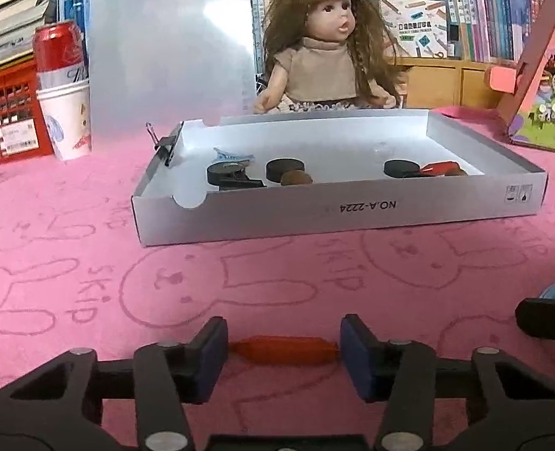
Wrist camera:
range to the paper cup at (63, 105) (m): 0.447
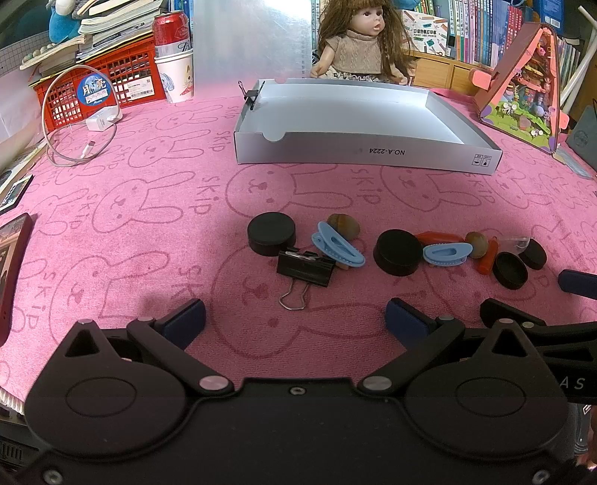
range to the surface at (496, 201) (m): 0.241
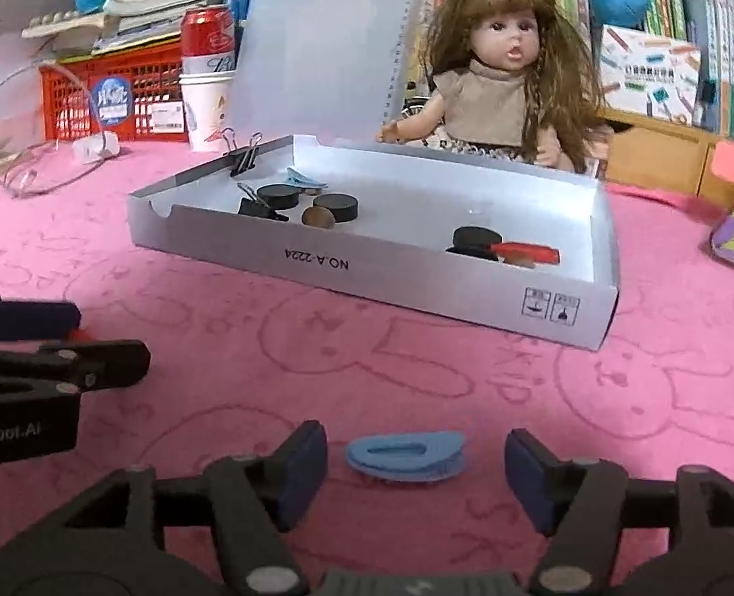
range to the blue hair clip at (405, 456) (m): 0.159
